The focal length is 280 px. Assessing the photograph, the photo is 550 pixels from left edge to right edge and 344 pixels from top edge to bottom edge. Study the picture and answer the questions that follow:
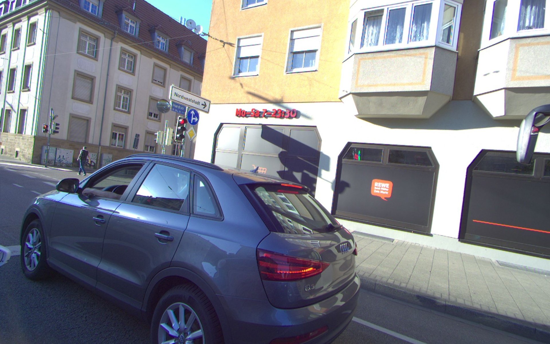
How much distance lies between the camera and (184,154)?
32.6 meters

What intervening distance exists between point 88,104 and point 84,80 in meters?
1.80

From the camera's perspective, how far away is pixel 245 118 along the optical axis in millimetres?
11439

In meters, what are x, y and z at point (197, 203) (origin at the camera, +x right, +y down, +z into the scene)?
(-1.00, 0.29, 3.61)

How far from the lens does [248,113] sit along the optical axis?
1140cm

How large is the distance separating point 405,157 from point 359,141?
61.4 inches

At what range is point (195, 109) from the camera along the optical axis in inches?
419

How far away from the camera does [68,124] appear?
22.7 m

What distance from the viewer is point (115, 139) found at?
30905 mm

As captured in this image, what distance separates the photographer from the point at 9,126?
77.6 ft

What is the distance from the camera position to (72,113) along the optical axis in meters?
22.8

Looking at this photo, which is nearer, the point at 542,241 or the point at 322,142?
the point at 542,241

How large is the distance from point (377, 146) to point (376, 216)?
6.92 feet

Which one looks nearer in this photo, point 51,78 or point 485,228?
point 485,228

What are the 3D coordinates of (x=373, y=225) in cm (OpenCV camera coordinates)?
(302, 136, 880)

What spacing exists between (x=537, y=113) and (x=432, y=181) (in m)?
5.90

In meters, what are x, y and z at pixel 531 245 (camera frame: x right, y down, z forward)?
(6.37, 1.58, 7.04)

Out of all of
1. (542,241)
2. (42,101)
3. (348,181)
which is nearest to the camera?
(542,241)

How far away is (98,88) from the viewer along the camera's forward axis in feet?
79.4

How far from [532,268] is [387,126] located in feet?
16.3

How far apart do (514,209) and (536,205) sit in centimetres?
45

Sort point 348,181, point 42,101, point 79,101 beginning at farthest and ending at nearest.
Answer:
point 79,101
point 42,101
point 348,181

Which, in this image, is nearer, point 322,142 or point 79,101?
point 322,142
